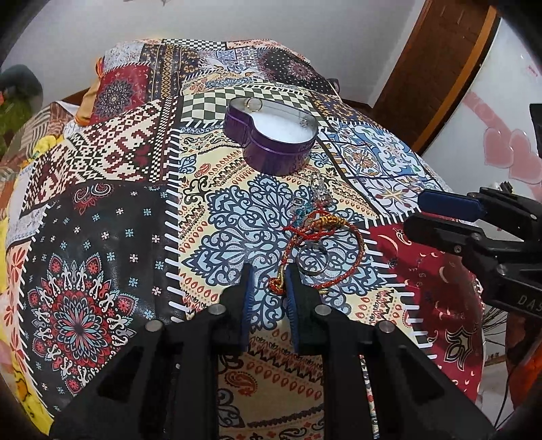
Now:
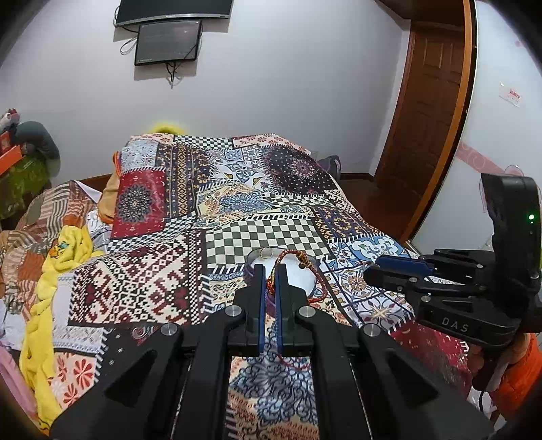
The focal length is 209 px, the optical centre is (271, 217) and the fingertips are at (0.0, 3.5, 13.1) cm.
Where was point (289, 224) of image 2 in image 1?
[282, 94]
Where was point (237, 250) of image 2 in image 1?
[219, 108]
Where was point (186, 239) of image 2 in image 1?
[161, 102]
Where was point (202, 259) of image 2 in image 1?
[176, 116]
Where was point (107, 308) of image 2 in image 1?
[57, 180]
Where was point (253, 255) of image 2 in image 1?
[237, 100]
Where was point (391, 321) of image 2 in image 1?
[407, 204]
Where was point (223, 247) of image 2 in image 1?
[202, 104]
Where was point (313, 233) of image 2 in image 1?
[310, 107]
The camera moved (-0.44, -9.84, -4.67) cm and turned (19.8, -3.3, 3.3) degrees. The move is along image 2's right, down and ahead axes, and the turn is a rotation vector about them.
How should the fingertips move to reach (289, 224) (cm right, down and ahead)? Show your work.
Same point in image 1: (282, 94)
Lens distortion: too large to triangulate
Depth by eye ≈ 38.4 cm
Right of the camera = (x - centre x) · depth / focal length = (289 - 271) · 38.4 / 209 = 3.3 cm
Down from the camera = (y - centre y) · depth / focal length = (224 - 217) · 38.4 / 209 = 1.3 cm
Offset = (right, down, depth) - fingertips = (3.3, 1.3, 38.4) - (0.0, 3.5, 13.1) = (3.3, -2.2, 25.3) cm
Is that point where the fingertips would close? no
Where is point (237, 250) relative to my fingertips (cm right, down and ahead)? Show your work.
Same point in image 1: (219, 108)
Lens distortion: too large to triangulate
Depth by eye ≈ 31.5 cm
Right of the camera ≈ -5.3 cm
Down from the camera ≈ 5.0 cm
Offset = (right, down, depth) - fingertips = (-5.3, 5.0, 31.5) - (0.0, 3.5, 13.1) = (-5.3, 1.5, 18.4) cm
Is that point where the fingertips would close? no
